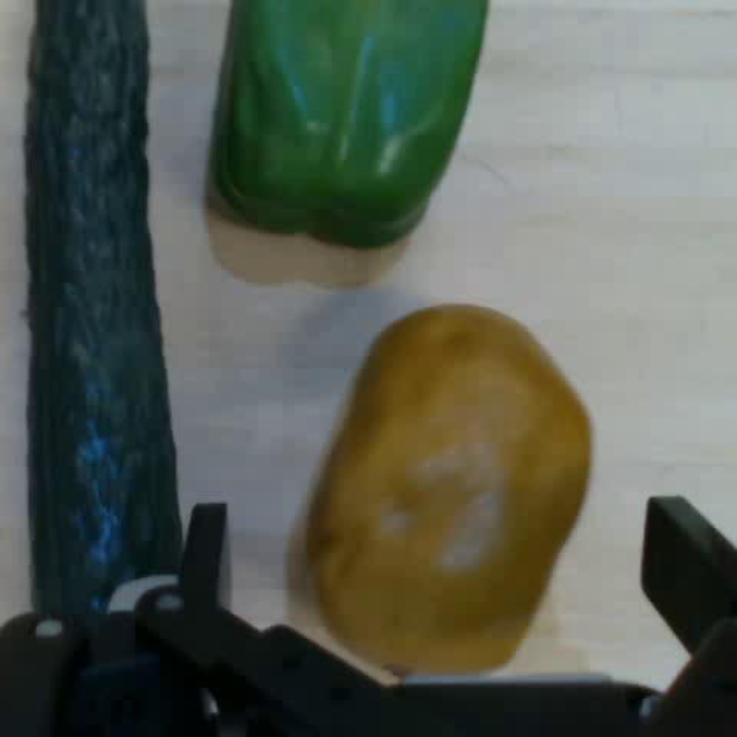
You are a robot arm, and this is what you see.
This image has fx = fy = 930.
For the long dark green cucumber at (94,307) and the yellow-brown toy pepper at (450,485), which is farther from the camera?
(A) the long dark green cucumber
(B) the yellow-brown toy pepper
(A)
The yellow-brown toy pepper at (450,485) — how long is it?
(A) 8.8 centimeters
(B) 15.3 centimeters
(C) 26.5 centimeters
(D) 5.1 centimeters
(A)
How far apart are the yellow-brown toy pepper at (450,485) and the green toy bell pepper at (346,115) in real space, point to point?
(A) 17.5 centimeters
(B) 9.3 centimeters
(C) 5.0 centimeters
(B)
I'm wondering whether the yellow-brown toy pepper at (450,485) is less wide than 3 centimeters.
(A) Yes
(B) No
(B)
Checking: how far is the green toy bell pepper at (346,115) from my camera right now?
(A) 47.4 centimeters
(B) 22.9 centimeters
(B)
